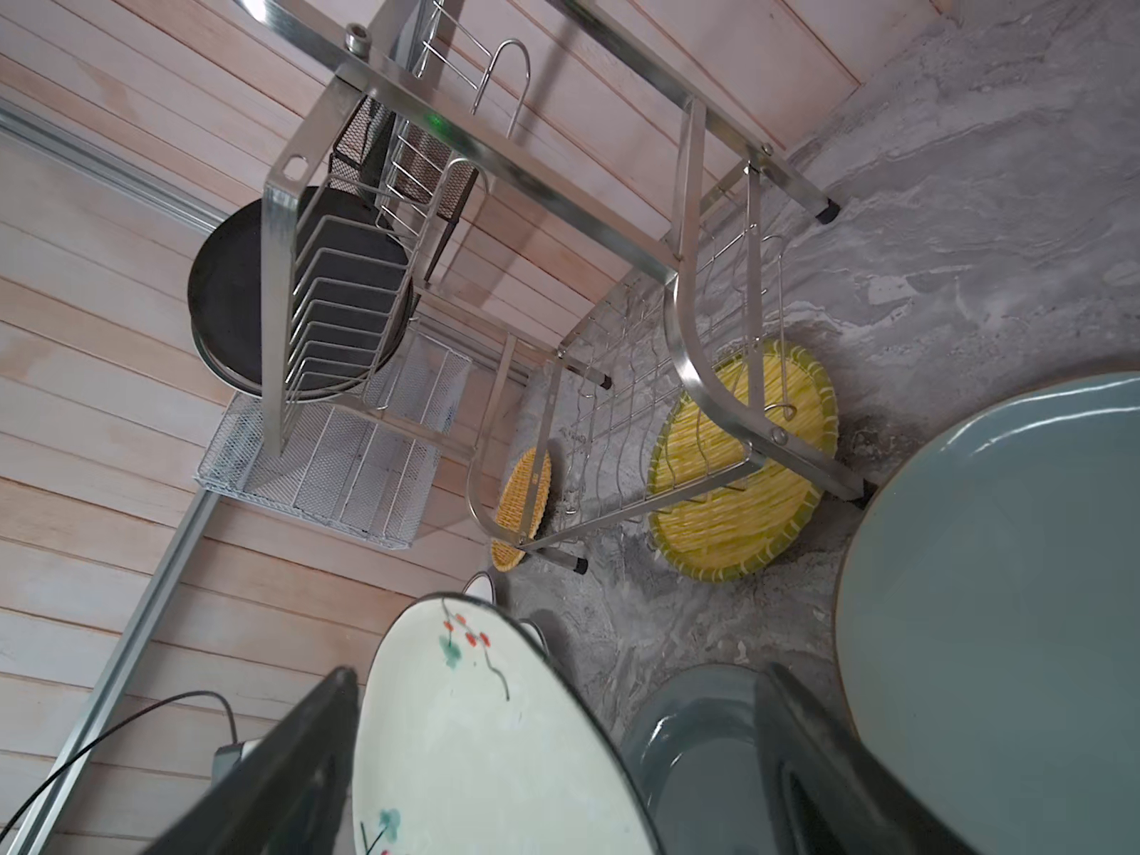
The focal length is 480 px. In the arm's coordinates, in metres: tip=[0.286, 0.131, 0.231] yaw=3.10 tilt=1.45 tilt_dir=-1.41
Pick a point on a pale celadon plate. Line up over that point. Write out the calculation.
Pale celadon plate: pixel (484, 755)
Where the gripper would land: (1086, 833)
Offset right in the image ≈ -0.081 m
Offset up in the image ≈ 0.016 m
Image right, in the arm's axes = (cos(yaw), sin(yaw)) = (cos(3.10), sin(3.10)) = (-0.999, 0.042)
Image up, in the arm's axes = (-sin(yaw), cos(yaw)) = (-0.042, -0.999)
Move = offset right × image right + offset up × image up = -0.081 × (-0.999, 0.042) + 0.016 × (-0.042, -0.999) = (0.080, -0.019) m
New position = tip + move = (0.286, 0.131) + (0.080, -0.019) = (0.366, 0.112) m
Length of the move = √(0.080² + (-0.019)²) = 0.082 m
Already lined up (within 0.02 m)? 0.082 ≥ 0.02, so no
